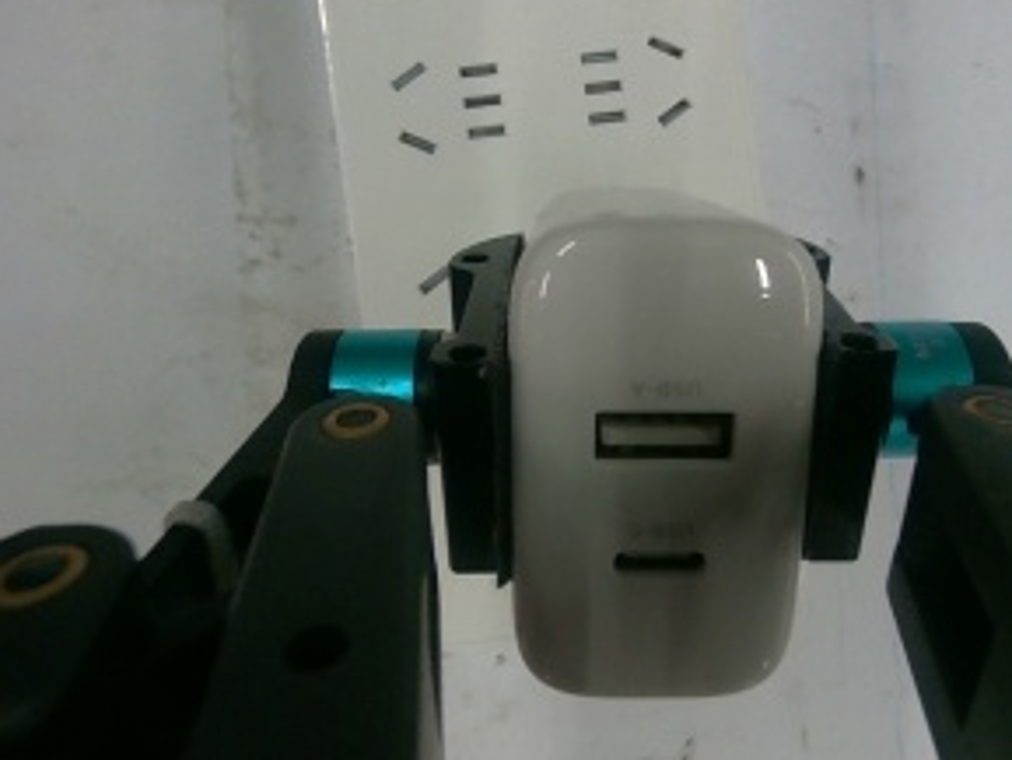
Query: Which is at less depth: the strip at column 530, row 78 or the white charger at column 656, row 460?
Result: white charger
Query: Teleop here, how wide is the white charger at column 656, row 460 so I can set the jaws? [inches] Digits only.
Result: 1.3
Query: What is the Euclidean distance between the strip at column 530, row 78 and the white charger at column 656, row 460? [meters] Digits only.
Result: 0.099
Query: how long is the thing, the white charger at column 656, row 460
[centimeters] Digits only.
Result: 6.0
